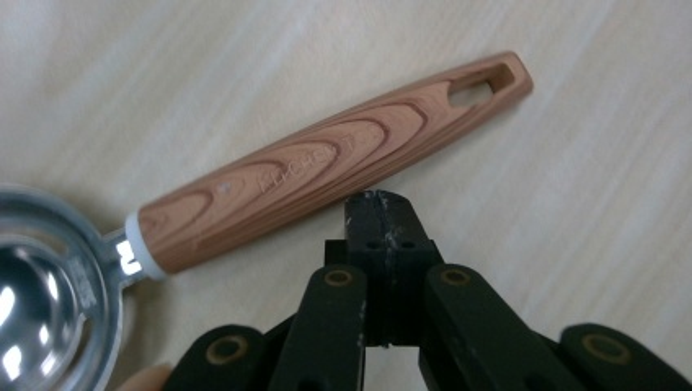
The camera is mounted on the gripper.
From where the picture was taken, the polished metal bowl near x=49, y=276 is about 11cm away.
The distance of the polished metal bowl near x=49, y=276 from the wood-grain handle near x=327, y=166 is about 9cm.
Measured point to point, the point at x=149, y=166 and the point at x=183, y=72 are 3cm apart.
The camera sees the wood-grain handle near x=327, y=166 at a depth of 11cm.
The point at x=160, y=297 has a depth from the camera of 11cm.
